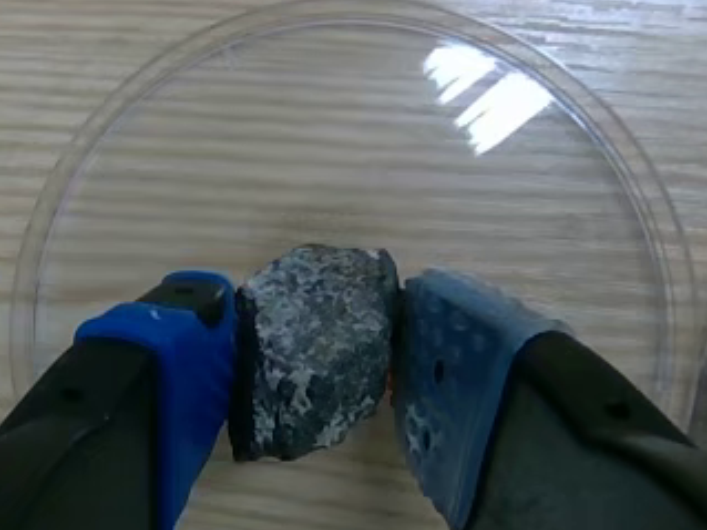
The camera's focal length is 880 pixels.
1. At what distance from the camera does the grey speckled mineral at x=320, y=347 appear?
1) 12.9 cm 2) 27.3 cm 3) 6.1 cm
1
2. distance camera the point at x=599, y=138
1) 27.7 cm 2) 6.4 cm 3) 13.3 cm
3
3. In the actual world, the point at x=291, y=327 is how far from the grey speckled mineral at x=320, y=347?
0.5 cm
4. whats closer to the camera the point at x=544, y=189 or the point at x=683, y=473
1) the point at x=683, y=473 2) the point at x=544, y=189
1
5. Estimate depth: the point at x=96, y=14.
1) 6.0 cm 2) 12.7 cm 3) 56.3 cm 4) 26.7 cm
2
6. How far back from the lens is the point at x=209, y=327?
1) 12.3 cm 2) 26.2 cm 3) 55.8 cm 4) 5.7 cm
1
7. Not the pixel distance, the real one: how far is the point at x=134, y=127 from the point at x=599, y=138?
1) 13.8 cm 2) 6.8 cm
2
